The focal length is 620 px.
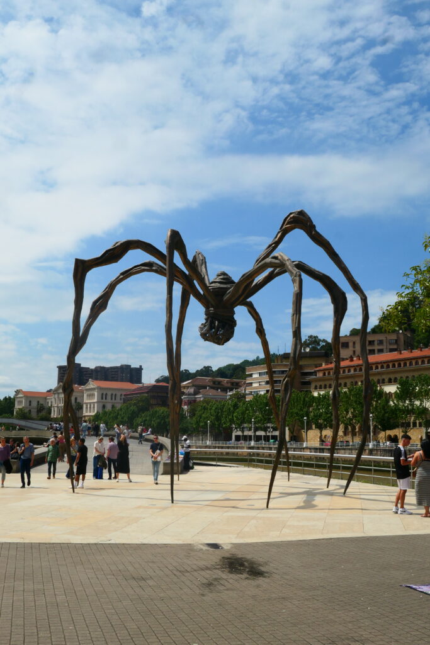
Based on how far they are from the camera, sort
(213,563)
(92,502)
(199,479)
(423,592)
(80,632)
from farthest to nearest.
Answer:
(199,479), (92,502), (213,563), (423,592), (80,632)

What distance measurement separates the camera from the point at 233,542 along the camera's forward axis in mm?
9031

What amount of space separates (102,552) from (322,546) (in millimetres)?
3068

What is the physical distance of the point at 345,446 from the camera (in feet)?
251

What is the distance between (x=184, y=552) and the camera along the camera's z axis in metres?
8.30

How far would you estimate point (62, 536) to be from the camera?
924cm

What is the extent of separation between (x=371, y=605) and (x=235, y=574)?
1.75m

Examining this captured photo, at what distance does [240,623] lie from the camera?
205 inches

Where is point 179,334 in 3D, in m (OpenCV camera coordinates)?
(-0.81, 0.27, 14.09)

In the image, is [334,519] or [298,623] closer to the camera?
[298,623]

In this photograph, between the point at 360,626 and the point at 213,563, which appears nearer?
the point at 360,626

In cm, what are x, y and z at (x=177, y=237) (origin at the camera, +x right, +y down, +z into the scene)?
(-76, -171, 1244)

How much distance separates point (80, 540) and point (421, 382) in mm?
65286

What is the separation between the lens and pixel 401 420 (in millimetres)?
73938

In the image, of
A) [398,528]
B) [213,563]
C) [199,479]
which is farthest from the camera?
[199,479]

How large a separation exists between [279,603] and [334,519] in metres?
5.36

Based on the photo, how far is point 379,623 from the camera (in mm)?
5207

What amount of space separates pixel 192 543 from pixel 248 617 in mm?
3648

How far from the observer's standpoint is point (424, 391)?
68375mm

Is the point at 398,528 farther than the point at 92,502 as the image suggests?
No

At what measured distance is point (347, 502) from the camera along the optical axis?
13.1 meters

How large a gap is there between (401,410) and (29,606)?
6831 centimetres

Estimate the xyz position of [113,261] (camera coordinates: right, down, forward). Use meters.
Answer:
(-2.22, -1.32, 13.40)
